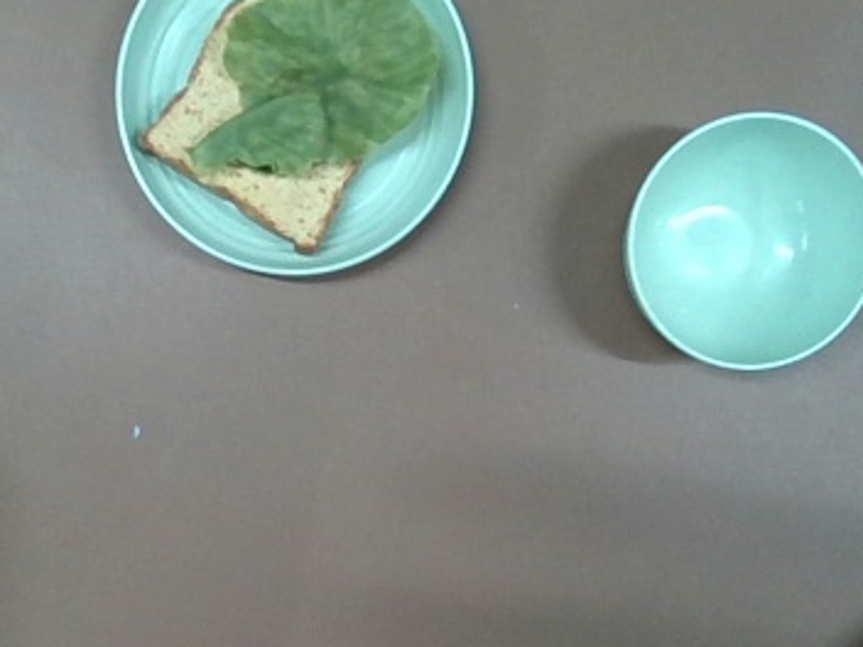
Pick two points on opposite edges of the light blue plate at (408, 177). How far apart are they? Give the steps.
Physical span ≈ 20.0 cm
Edges: (116, 91), (471, 91)
Span in the image = 471 - 116 = 355 px
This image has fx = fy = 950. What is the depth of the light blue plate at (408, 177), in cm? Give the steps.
Distance from the camera = focal length · physical span / span in the image = 950 · 20.0 / 355 = 53.5 cm
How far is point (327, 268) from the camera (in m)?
0.537
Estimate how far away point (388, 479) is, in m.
0.573
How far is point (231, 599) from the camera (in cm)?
58.4
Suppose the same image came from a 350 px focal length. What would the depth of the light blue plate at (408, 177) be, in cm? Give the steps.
Distance from the camera = focal length · physical span / span in the image = 350 · 20.0 / 355 = 19.7 cm
